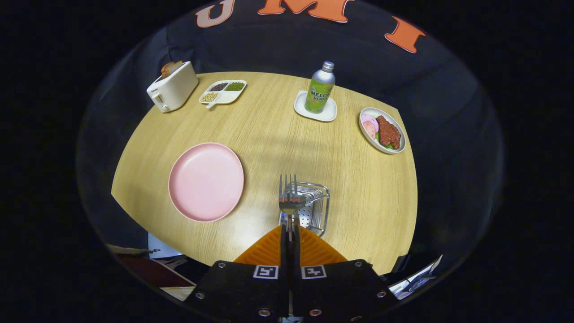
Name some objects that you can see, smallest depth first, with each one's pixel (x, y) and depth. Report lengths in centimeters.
green bottle: [322, 82]; 29.1 cm
metal wire basket: [313, 216]; 29.7 cm
pink plate: [206, 182]; 30.3 cm
brown fried meat: [389, 133]; 38.3 cm
white divided tray: [223, 97]; 39.9 cm

